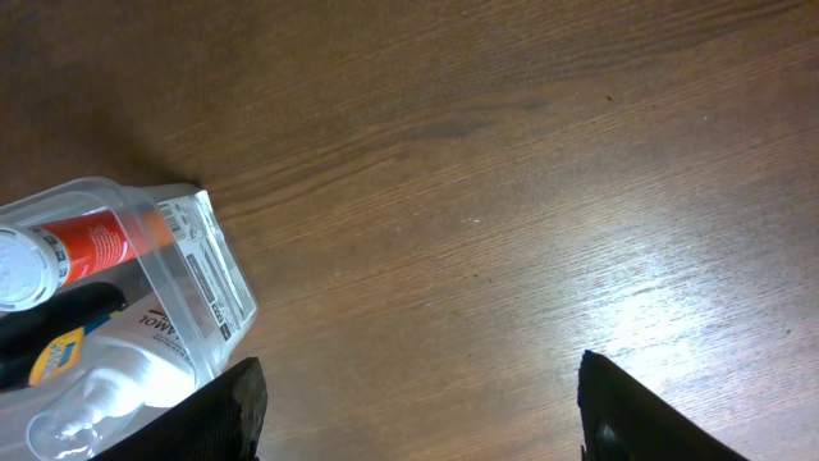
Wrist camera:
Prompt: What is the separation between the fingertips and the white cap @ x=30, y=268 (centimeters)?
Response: 16.0cm.

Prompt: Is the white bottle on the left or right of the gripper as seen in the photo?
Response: Left.

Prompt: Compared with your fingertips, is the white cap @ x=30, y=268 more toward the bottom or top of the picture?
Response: Top.

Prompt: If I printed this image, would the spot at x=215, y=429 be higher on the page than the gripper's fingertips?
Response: No.

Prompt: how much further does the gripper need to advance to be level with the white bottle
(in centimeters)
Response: 8.5cm.

